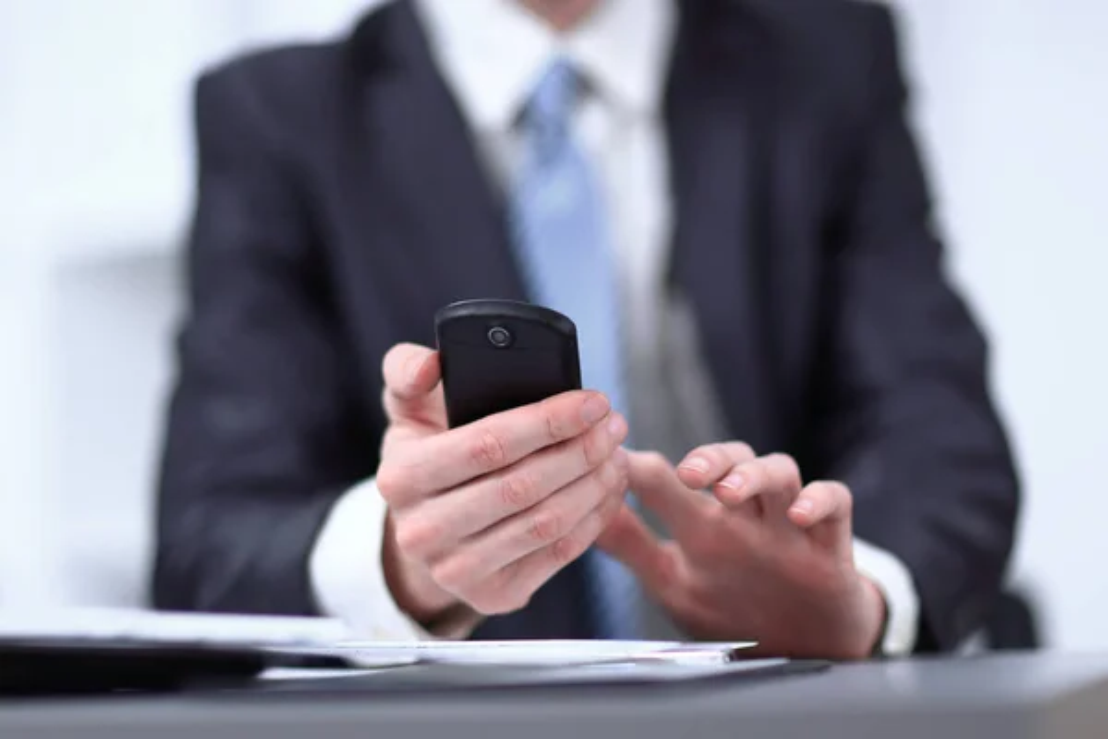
Question: Report the point-to-point distance between the striped tie at (577,289) and the paper sheet at (534,653). Report lengths in mm. Digits only.
Answer: 564

Question: 20 mm of clearance, enough for the black smartphone?
Answer: No.

Question: The white shirt cuff at (359,569) or the black smartphone, farther from camera?
Answer: white shirt cuff

Question: What depth would a depth sensor at the camera report for the suit sleeve at (253,381)? Report lengths in mm. Digits only.
Answer: 1310

Question: The suit sleeve at (253,381) and the black smartphone at (503,357): distance? Report lengths in mm. Digits only.
Answer: 507

Question: Which has the larger depth value, the striped tie or the paper sheet at (534,653)?
Answer: striped tie

